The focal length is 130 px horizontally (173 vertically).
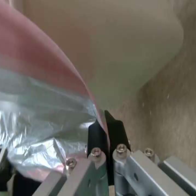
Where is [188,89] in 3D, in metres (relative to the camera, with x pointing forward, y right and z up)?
(0.370, 0.255, 0.018)

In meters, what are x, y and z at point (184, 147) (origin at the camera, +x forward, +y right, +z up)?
(0.364, 0.238, -0.103)

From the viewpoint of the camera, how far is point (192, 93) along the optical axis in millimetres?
362

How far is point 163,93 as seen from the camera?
1.394ft

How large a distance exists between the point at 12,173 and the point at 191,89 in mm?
450

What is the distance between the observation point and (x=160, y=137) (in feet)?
1.36

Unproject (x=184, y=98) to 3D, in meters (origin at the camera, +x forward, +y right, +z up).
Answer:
(0.376, 0.247, 0.000)

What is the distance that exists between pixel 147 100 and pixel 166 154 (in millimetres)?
144

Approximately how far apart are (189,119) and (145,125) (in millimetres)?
132

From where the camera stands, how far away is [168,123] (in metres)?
0.40

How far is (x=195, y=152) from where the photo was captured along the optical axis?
1.121 feet

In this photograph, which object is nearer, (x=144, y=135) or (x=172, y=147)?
(x=172, y=147)

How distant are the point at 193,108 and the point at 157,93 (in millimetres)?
107

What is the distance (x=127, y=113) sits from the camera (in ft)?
1.72

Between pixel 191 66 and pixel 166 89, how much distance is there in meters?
0.08

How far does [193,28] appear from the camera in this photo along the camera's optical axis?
0.38 metres

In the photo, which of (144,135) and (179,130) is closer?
(179,130)

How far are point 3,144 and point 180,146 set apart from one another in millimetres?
426

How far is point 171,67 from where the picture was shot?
412mm

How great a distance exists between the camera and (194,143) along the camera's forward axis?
346 mm
